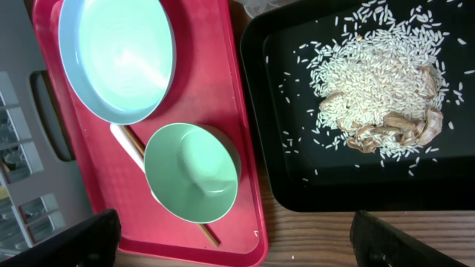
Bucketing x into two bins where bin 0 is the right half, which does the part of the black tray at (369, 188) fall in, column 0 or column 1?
Column 0.

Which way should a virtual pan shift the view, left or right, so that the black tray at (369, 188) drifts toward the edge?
Left.

